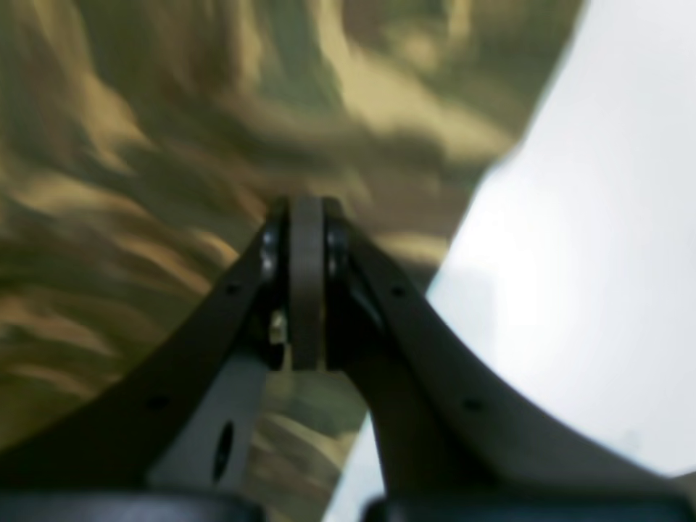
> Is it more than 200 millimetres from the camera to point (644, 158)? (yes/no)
No
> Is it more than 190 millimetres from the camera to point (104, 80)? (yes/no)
No
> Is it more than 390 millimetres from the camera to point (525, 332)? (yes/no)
No
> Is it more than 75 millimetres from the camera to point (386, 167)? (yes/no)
Yes
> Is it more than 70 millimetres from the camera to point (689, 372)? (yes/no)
Yes
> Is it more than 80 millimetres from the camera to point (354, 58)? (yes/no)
Yes
